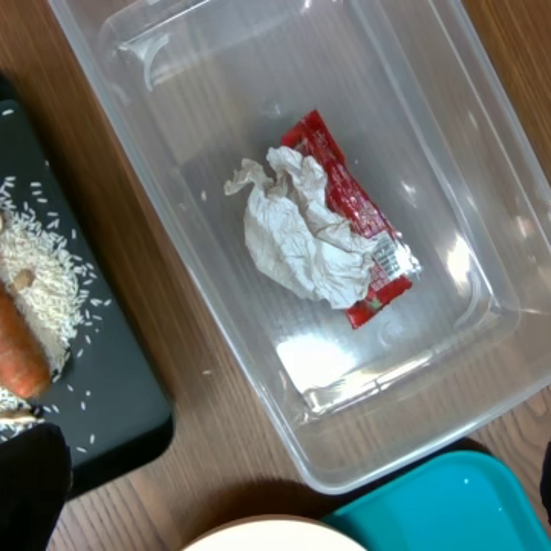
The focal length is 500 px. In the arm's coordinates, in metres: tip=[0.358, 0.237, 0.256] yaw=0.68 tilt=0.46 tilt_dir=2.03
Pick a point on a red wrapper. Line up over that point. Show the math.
Red wrapper: pixel (395, 268)
Where the gripper would land: (267, 320)
Offset right in the image: about 0.076 m
Offset up in the image: about 0.036 m
Image right, in the arm's axes = (cos(yaw), sin(yaw)) = (cos(0.68), sin(0.68)) = (0.778, 0.629)
Image up, in the arm's axes = (-sin(yaw), cos(yaw)) = (-0.629, 0.778)
Move = offset right * image right + offset up * image up = 0.076 * (0.778, 0.629) + 0.036 * (-0.629, 0.778) = (0.036, 0.076) m
Goal = tip + move = (0.358, 0.237) + (0.036, 0.076) = (0.394, 0.313) m
Length of the move = sqrt(0.036^2 + 0.076^2) = 0.084 m
Lined up already (within 0.02 m)? 0.084 >= 0.02, so no
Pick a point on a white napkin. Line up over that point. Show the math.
White napkin: pixel (303, 245)
Where the gripper would land: (267, 320)
Offset right in the image: about 0.020 m
Offset up in the image: about 0.050 m
Image right, in the arm's axes = (cos(yaw), sin(yaw)) = (cos(0.68), sin(0.68)) = (0.778, 0.629)
Image up, in the arm's axes = (-sin(yaw), cos(yaw)) = (-0.629, 0.778)
Move = offset right * image right + offset up * image up = 0.020 * (0.778, 0.629) + 0.050 * (-0.629, 0.778) = (-0.016, 0.051) m
Goal = tip + move = (0.358, 0.237) + (-0.016, 0.051) = (0.342, 0.288) m
Length of the move = sqrt((-0.016)^2 + 0.051^2) = 0.053 m
Lined up already (within 0.02 m)? 0.053 >= 0.02, so no
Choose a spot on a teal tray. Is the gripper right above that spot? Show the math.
Teal tray: pixel (453, 505)
Where the gripper would land: (267, 320)
Offset right in the image: about 0.141 m
Offset up in the image: about -0.139 m
Image right, in the arm's axes = (cos(yaw), sin(yaw)) = (cos(0.68), sin(0.68)) = (0.778, 0.629)
Image up, in the arm's axes = (-sin(yaw), cos(yaw)) = (-0.629, 0.778)
Move = offset right * image right + offset up * image up = 0.141 * (0.778, 0.629) + (-0.139) * (-0.629, 0.778) = (0.197, -0.019) m
Goal = tip + move = (0.358, 0.237) + (0.197, -0.019) = (0.555, 0.218) m
Length of the move = sqrt(0.197^2 + (-0.019)^2) = 0.198 m
Lined up (within 0.02 m)? 0.198 >= 0.02, so no
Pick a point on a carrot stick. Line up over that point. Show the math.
Carrot stick: pixel (16, 351)
Where the gripper would land: (267, 320)
Offset right in the image: about -0.160 m
Offset up in the image: about -0.018 m
Image right, in the arm's axes = (cos(yaw), sin(yaw)) = (cos(0.68), sin(0.68)) = (0.778, 0.629)
Image up, in the arm's axes = (-sin(yaw), cos(yaw)) = (-0.629, 0.778)
Move = offset right * image right + offset up * image up = -0.160 * (0.778, 0.629) + (-0.018) * (-0.629, 0.778) = (-0.113, -0.115) m
Goal = tip + move = (0.358, 0.237) + (-0.113, -0.115) = (0.245, 0.122) m
Length of the move = sqrt((-0.113)^2 + (-0.115)^2) = 0.161 m
Lined up already (within 0.02 m)? 0.161 >= 0.02, so no
